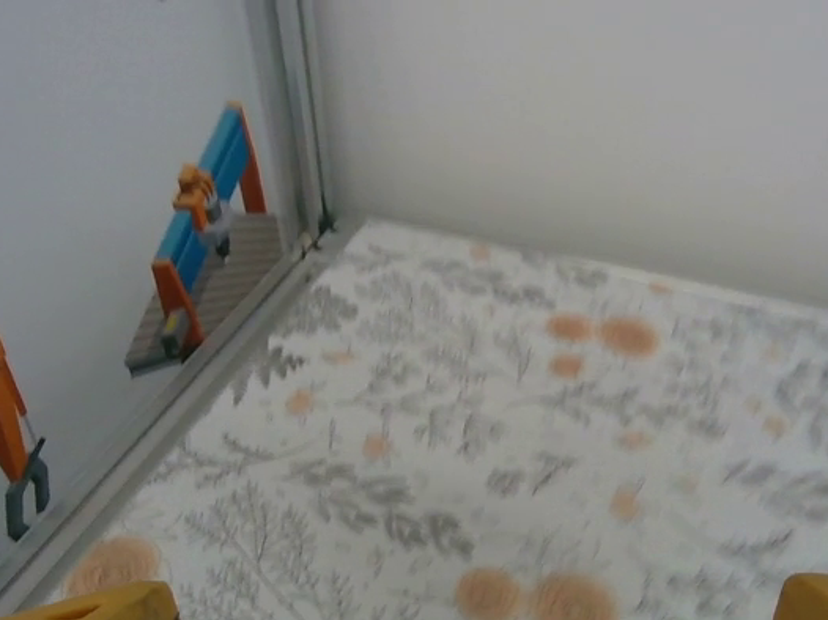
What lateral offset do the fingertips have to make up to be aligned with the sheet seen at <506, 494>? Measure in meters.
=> Maybe 0.019 m to the right.
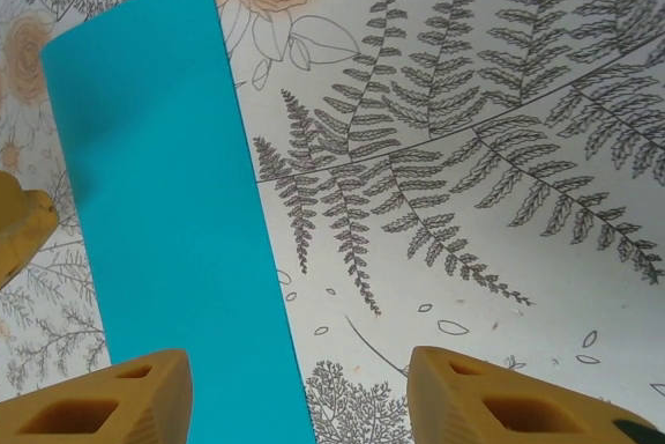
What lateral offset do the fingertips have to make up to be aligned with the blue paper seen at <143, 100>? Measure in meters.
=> Maybe 0.063 m to the left.
